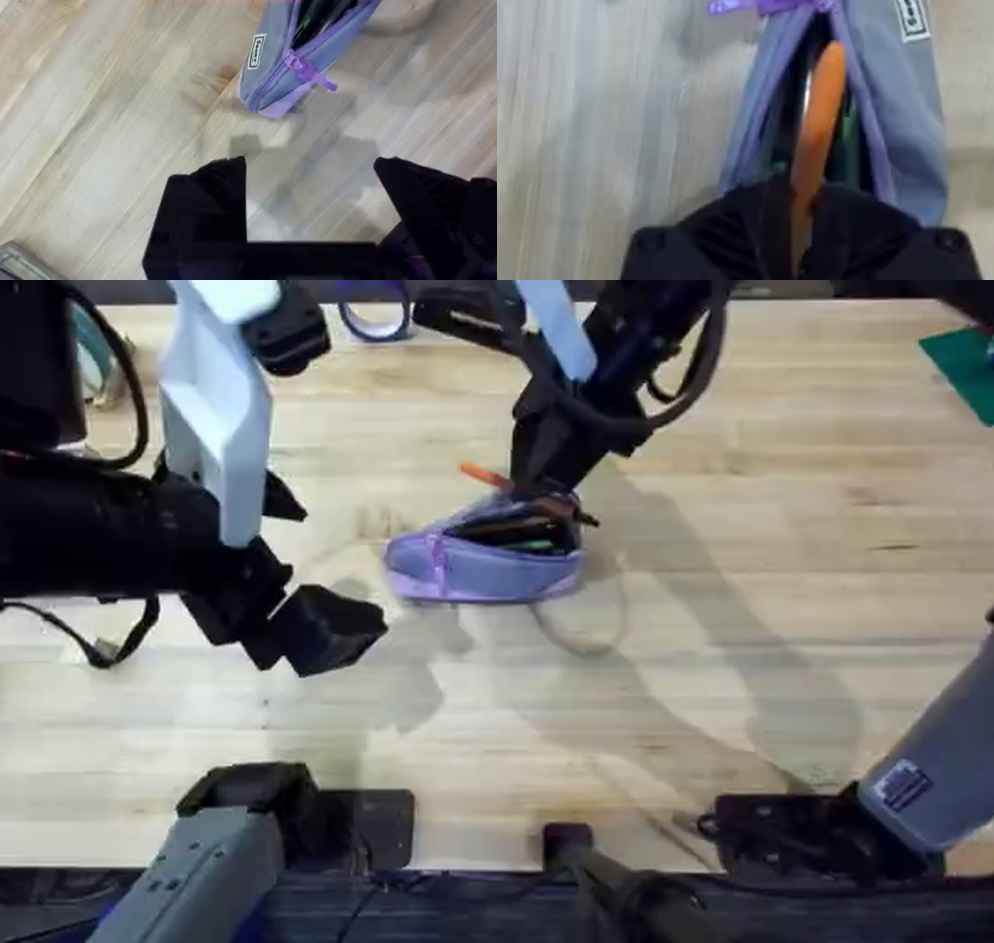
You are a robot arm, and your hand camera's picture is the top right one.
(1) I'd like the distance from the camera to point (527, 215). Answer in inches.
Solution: 15.5 in
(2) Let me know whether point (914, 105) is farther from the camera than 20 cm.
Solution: Yes
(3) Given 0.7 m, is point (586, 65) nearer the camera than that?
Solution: Yes
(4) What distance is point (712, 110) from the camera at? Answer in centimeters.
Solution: 36.4 cm
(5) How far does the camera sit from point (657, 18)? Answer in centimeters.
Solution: 37.1 cm
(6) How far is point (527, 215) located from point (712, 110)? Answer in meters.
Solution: 0.141 m
